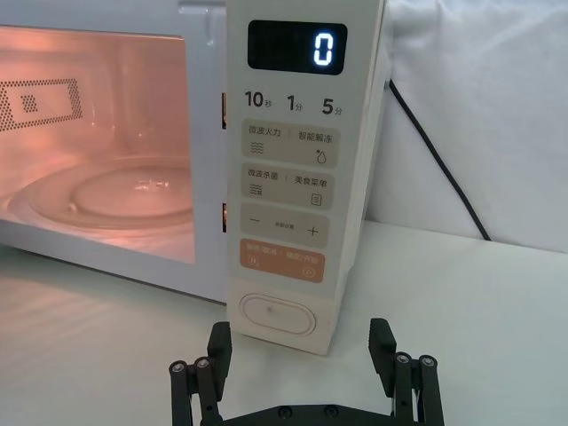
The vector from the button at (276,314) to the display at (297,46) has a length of 6.9 inches.
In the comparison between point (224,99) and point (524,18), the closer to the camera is point (224,99).
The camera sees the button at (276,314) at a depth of 9.9 inches.
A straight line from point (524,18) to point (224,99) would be 14.2 inches long.
